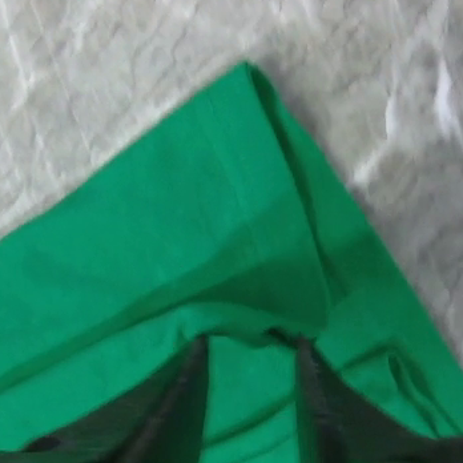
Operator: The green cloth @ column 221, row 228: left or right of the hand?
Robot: left
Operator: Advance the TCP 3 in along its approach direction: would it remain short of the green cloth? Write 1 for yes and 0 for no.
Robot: 0
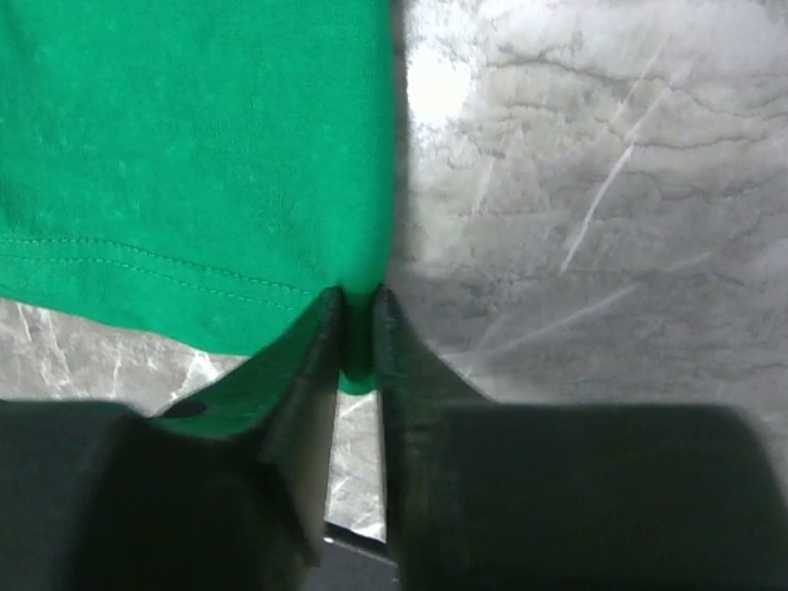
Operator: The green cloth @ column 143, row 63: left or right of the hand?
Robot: left
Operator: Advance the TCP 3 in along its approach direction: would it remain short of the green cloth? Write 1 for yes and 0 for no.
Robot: 0
